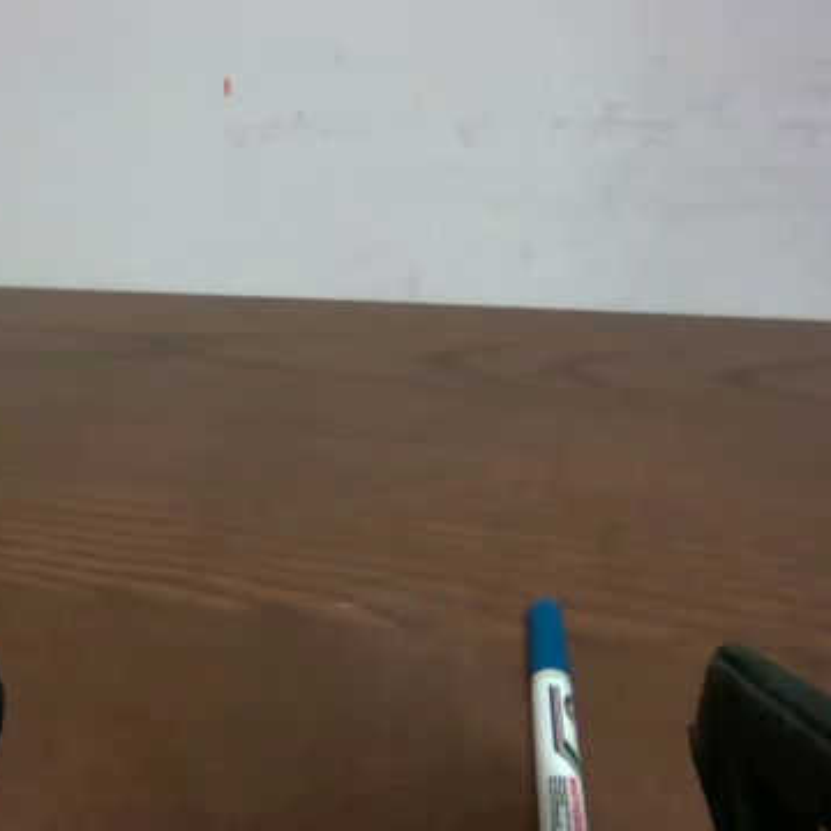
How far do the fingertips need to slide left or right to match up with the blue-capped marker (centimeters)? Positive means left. -7.3
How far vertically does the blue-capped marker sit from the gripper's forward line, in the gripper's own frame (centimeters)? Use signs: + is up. -13.8
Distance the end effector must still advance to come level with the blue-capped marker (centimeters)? 10.5
